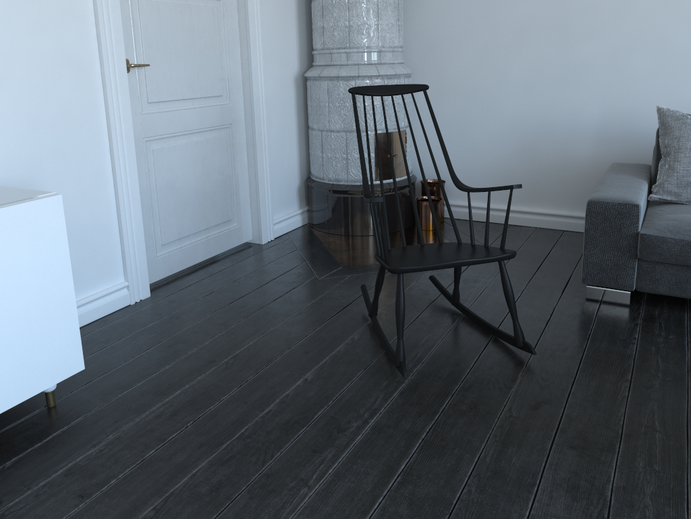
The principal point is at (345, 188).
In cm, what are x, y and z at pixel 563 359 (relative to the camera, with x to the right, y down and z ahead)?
(82, 64, 223)

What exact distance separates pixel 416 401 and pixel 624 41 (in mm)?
2588

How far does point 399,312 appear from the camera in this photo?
215 cm

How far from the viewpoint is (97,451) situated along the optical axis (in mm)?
1781

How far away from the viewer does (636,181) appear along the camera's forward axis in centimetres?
297

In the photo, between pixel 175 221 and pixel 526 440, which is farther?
pixel 175 221

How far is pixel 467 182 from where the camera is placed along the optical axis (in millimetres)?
4132

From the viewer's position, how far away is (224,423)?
1903 mm

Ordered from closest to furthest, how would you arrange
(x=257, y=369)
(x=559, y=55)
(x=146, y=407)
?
(x=146, y=407) < (x=257, y=369) < (x=559, y=55)

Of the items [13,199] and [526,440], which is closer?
[526,440]

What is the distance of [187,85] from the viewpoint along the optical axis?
125 inches

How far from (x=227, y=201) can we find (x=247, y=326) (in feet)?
3.67

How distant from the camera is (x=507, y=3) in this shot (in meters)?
3.77

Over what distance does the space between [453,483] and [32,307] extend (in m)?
1.35

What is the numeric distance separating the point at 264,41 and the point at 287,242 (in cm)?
126

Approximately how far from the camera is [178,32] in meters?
3.10

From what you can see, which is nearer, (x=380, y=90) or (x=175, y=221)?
(x=380, y=90)

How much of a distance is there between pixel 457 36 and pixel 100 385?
2.99 meters

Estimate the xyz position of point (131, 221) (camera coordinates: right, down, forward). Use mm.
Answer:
(-1017, 159, 2822)

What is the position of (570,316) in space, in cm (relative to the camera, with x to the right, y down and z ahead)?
(98, 56, 259)

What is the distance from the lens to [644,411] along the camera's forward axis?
1.90 metres

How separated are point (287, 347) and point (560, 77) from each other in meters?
2.44

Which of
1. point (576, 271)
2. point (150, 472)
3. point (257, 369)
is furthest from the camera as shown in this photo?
point (576, 271)
